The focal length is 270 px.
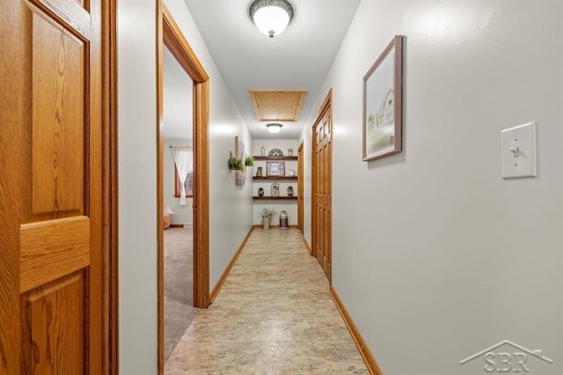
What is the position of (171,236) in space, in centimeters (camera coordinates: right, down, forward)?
(-252, 112, 617)

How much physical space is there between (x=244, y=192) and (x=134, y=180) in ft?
13.4

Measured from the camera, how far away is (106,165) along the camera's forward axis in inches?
40.3

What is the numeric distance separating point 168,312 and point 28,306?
1809 millimetres

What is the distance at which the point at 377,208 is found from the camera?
1.59m

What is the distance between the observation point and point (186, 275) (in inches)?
134

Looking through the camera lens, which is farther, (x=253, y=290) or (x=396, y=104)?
(x=253, y=290)

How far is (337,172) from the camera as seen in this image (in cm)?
265

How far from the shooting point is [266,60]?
2.77 m

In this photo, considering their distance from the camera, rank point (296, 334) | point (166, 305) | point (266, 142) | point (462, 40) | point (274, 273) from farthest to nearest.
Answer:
point (266, 142)
point (274, 273)
point (166, 305)
point (296, 334)
point (462, 40)

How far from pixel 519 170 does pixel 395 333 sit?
1038 millimetres

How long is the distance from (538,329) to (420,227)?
52cm

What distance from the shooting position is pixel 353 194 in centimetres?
210

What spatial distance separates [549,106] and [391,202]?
2.79 feet

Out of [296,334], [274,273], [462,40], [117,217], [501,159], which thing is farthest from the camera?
[274,273]

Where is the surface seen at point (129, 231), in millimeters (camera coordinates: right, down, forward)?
(-674, 193, 1191)

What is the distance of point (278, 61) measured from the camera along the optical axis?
9.13ft

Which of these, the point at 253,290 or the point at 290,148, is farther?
the point at 290,148

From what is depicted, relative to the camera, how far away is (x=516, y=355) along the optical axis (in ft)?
2.20

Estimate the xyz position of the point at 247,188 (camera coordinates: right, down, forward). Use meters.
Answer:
(-0.72, 0.03, 5.73)

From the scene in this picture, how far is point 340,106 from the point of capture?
8.21 ft

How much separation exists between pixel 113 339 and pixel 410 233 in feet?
4.26

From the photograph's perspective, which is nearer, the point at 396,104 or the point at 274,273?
the point at 396,104
